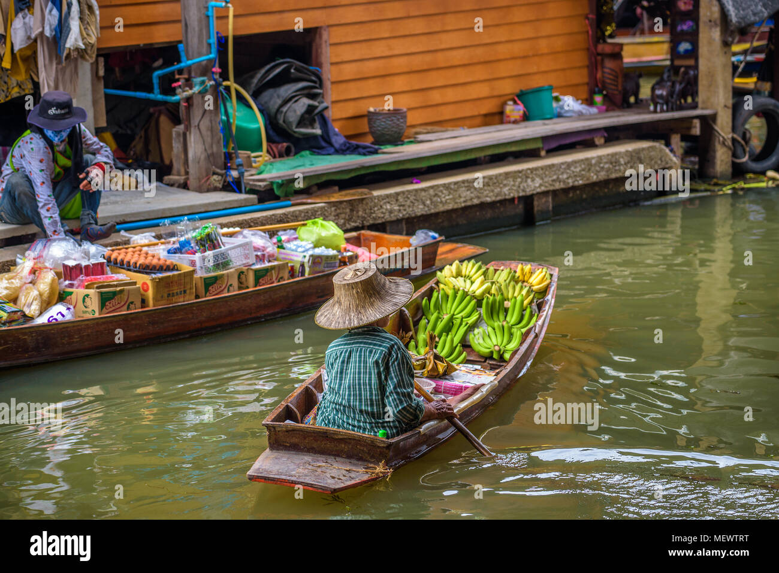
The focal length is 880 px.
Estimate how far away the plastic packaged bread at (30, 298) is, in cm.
750.0
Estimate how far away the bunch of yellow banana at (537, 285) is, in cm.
798.4
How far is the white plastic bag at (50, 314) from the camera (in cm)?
749.6
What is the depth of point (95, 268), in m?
8.039
